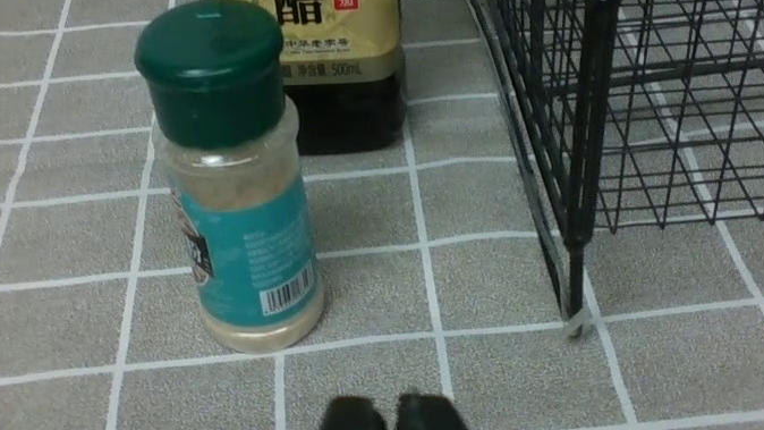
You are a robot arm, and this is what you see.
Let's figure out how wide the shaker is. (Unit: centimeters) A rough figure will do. 3 centimeters
